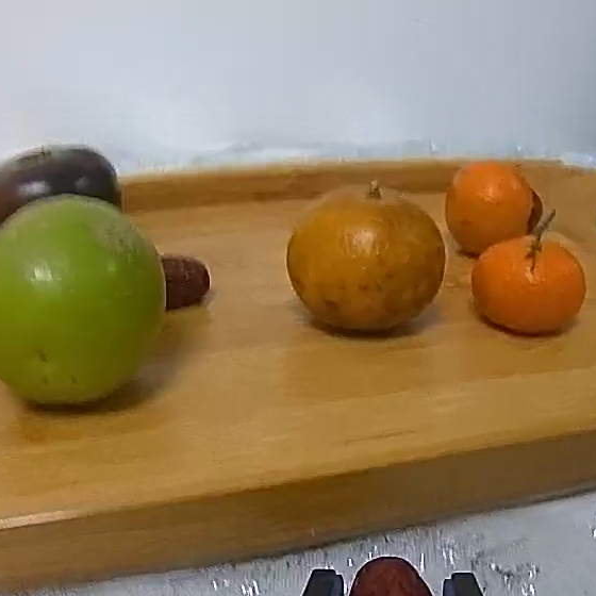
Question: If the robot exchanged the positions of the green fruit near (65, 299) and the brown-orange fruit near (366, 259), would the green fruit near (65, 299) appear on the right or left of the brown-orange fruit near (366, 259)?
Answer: right

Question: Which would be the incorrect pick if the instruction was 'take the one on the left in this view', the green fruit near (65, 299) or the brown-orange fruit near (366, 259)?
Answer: the brown-orange fruit

